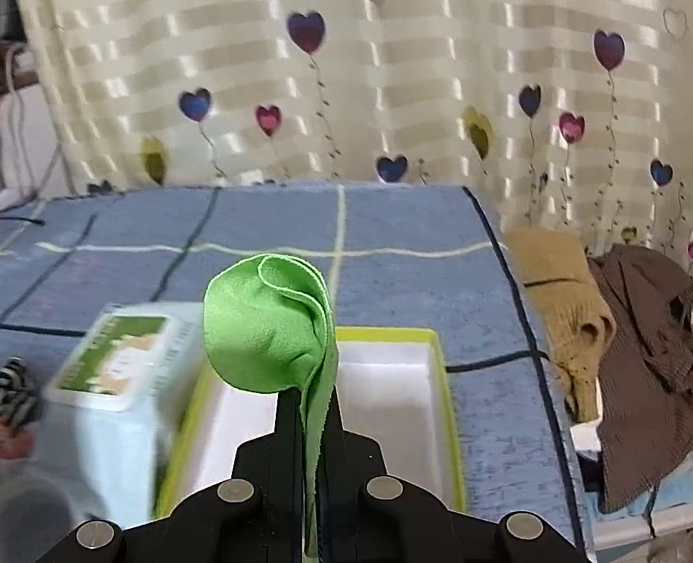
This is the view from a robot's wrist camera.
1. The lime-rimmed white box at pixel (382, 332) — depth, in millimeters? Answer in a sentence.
The lime-rimmed white box at pixel (382, 332) sits 314 mm from the camera.
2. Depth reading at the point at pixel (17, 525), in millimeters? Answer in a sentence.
From the look of it, the point at pixel (17, 525) is 156 mm from the camera.
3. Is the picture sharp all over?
No, it looks somewhat soft, and the items at the lower left are blurry.
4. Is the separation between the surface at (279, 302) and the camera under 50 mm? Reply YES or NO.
NO
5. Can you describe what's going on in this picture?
A black gripper holds a bright green cloth above a white tray with a yellow-green rim on a blue checked surface, with a pale package beside it and a heart-balloon curtain behind.
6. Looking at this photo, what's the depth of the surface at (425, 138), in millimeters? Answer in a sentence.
From the lens, the surface at (425, 138) is about 629 mm away.
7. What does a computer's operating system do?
It manages the hardware and lets other programs run and share the computer's resources.
